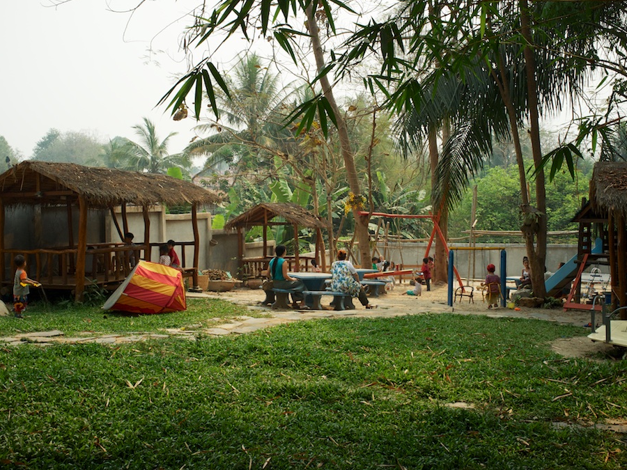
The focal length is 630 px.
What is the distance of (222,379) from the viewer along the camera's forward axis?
555 cm

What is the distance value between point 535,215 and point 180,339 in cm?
916

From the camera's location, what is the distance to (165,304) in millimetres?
10474

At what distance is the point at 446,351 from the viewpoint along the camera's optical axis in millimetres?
7250

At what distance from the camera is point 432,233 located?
16218 mm

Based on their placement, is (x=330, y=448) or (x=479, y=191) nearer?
(x=330, y=448)

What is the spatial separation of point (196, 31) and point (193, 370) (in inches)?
122

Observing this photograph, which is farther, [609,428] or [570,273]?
[570,273]

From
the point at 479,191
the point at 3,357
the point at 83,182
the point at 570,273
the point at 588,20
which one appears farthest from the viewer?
the point at 479,191

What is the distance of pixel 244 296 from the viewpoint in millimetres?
14245

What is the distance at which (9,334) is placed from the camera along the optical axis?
7748 mm

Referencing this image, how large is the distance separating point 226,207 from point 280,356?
19609 mm

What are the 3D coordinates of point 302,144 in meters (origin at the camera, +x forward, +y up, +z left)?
(18.81, 2.70, 0.32)

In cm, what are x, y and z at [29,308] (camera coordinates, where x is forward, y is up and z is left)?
(1130, -132, 512)

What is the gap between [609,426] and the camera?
15.6 ft

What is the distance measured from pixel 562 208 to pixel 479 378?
2613 centimetres

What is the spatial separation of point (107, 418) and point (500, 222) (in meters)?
28.3

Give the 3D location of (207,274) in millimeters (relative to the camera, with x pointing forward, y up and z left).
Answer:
(16260, -1025, 2726)

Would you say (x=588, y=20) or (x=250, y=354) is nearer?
(x=250, y=354)

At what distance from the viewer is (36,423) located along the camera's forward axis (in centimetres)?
418

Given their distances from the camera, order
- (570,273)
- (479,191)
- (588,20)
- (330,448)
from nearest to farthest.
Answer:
(330,448) → (588,20) → (570,273) → (479,191)

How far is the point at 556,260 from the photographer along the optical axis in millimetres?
24246

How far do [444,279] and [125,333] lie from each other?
1335 centimetres
